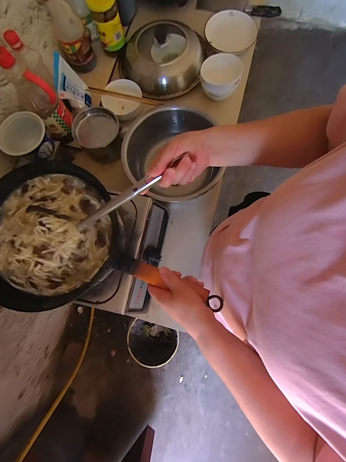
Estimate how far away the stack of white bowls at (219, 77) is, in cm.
67.5
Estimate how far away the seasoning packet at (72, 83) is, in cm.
65.9
